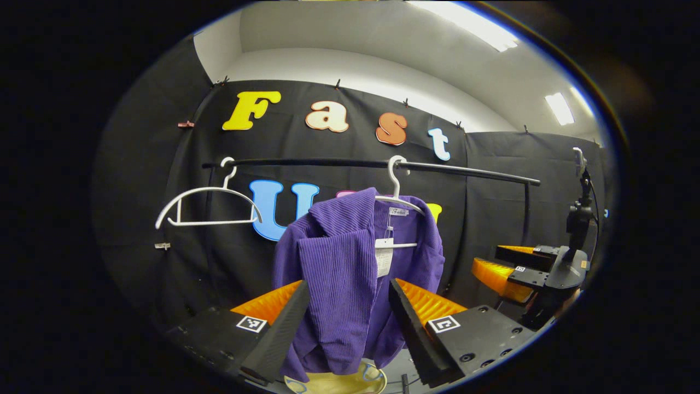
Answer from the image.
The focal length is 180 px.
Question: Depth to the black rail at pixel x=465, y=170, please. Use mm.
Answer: Close to 282 mm.

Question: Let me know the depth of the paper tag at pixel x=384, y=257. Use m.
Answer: Estimated at 0.305 m.

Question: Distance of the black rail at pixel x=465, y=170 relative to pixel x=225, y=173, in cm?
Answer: I get 91.8 cm.

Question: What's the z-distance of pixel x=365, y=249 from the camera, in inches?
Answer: About 9.2 in.

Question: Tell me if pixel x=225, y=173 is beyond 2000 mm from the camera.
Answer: no

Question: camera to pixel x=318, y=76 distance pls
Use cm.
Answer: Close to 101.0 cm.

